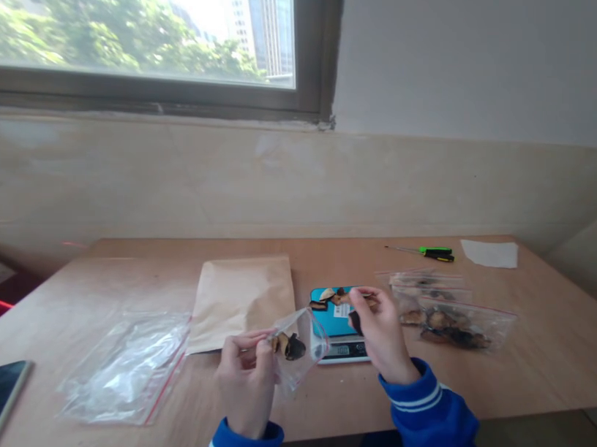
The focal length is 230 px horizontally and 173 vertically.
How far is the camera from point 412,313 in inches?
17.04

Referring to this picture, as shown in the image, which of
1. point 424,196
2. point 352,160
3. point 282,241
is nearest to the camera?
point 352,160

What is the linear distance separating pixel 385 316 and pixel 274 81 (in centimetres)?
53.9

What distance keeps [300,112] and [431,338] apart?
61.7 cm

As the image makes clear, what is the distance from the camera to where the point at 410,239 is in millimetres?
667

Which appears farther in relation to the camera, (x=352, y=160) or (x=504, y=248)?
(x=504, y=248)

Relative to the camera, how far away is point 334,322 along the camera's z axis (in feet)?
1.364

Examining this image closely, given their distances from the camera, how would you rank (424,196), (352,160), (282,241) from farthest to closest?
(282,241)
(424,196)
(352,160)

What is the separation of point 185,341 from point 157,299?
0.481ft

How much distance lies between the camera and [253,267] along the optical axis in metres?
0.518

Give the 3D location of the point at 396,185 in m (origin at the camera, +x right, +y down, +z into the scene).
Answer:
(0.246, -0.126, 0.560)

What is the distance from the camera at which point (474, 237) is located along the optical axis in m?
0.657

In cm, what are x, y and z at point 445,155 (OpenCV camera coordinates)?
(34.0, -21.0, 50.7)

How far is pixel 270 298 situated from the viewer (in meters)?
0.449

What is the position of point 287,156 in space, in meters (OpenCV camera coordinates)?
(-0.019, -0.188, 0.520)

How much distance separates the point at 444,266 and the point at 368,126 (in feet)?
1.593

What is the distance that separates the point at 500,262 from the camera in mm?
552

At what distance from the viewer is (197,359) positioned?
0.390m

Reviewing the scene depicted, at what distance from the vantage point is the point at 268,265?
1.722ft

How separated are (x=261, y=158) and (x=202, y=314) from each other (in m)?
0.419

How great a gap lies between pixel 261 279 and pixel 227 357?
0.747ft

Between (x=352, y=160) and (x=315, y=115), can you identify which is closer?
(x=315, y=115)

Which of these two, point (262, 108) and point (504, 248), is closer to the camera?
point (262, 108)
